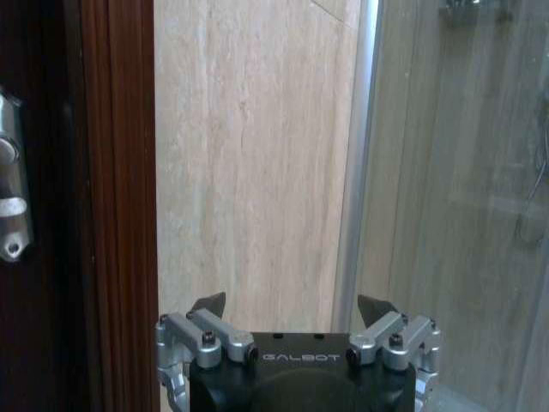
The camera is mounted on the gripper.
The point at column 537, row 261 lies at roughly 19.1 inches from the camera.
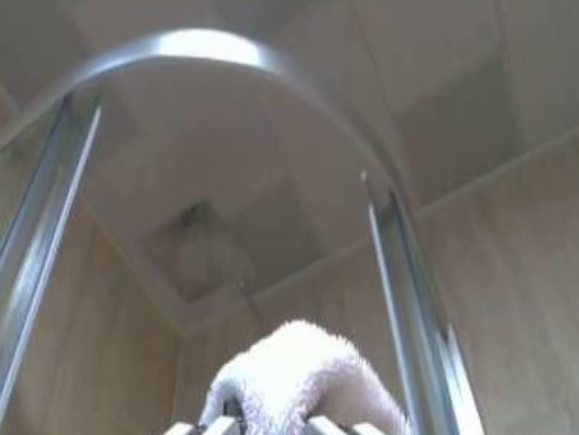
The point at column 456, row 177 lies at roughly 61.0 inches from the camera.
